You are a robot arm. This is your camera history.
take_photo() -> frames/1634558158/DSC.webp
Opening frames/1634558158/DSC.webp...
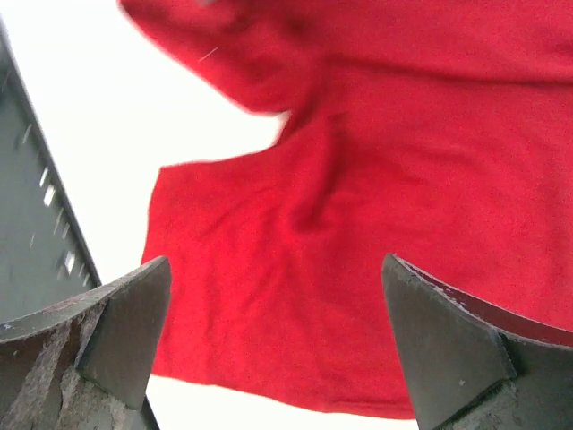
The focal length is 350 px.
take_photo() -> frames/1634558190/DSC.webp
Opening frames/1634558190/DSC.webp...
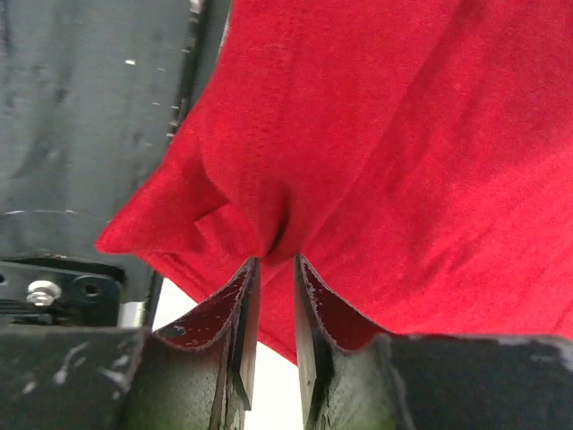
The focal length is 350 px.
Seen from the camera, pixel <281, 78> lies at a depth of 13.7 cm.
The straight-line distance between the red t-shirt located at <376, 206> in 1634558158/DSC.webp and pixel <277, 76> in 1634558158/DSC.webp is 13.5 cm.
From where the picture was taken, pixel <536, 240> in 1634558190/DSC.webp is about 21.0 cm away.
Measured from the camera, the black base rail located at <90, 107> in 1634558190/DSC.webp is 13.8 cm away.
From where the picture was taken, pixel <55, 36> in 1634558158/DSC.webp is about 32.4 cm away.
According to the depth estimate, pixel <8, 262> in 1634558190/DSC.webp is 16.5 cm from the camera.
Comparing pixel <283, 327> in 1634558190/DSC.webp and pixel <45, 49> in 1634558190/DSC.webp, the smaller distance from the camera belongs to pixel <45, 49> in 1634558190/DSC.webp.
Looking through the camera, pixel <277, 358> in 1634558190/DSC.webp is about 23.9 cm away.
